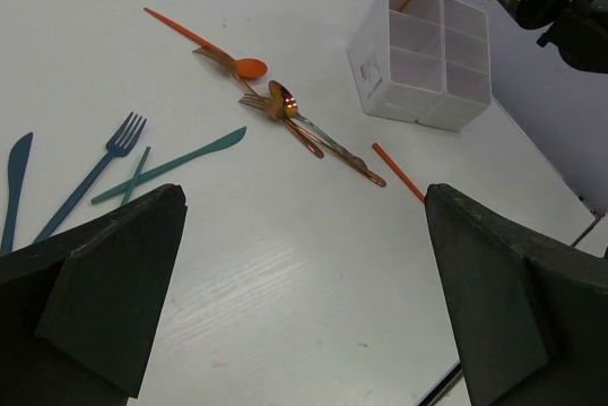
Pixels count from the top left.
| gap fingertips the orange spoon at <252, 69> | 43.2 cm |
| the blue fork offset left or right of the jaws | left 19.2 cm |
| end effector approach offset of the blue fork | 18.6 cm |
